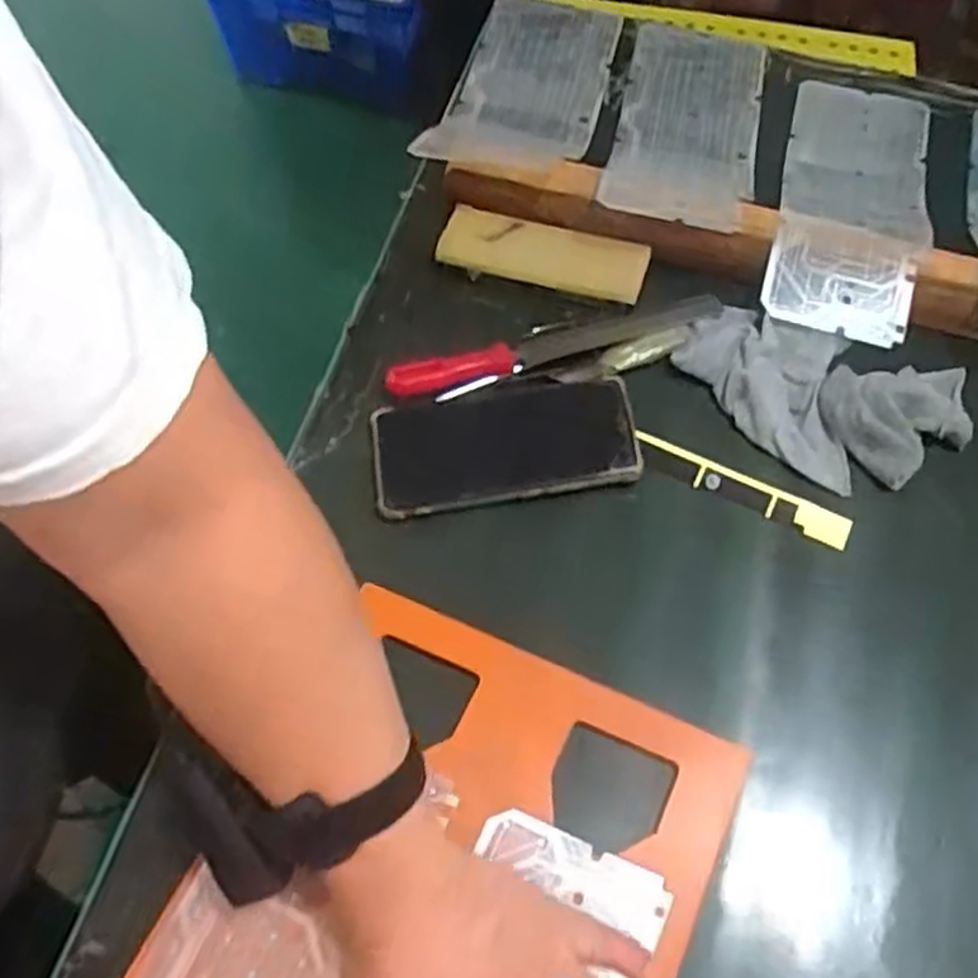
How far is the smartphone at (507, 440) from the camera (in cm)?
56.1
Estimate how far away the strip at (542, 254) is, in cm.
63.6
